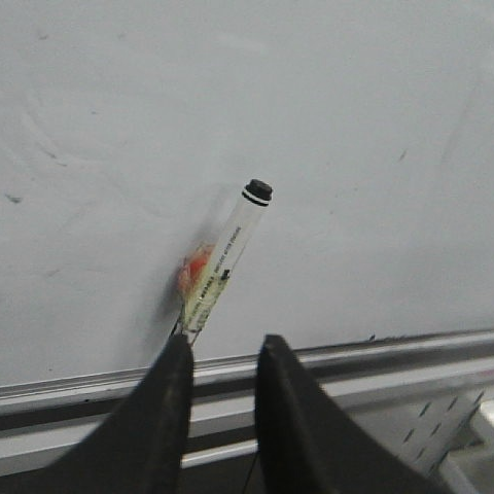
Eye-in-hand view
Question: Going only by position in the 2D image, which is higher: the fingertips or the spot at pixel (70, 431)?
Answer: the fingertips

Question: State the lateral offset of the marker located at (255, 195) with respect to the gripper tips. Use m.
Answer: right: 0.016 metres

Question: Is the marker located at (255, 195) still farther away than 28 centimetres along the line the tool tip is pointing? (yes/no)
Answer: no

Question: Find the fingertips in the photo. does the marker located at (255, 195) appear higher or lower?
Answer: higher

